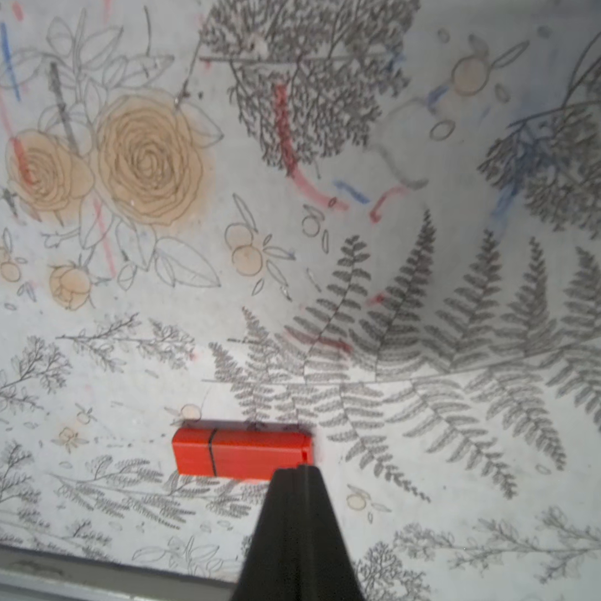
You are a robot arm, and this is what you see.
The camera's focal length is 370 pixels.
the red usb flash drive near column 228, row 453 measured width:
1.8 centimeters
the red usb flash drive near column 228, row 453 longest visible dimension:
5.5 centimeters
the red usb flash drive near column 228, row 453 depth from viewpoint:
14.4 centimeters
